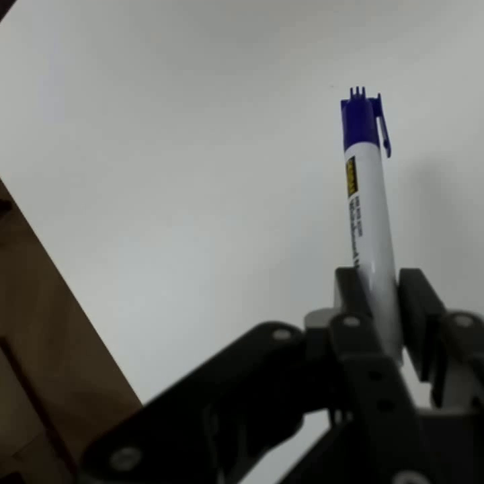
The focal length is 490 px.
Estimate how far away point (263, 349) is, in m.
0.11
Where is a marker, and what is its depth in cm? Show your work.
Location: (371, 202)
Endpoints: (350, 228), (390, 225)
Span in pixels = sqrt((390 - 350)^2 + (228 - 225)^2) = 40 px
Physical span: about 1.5 cm
Distance from the camera = focal length * physical span / span in pixels = 490 * 1.5 / 40 = 18.4 cm
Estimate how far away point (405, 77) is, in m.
0.32
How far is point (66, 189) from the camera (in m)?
0.42
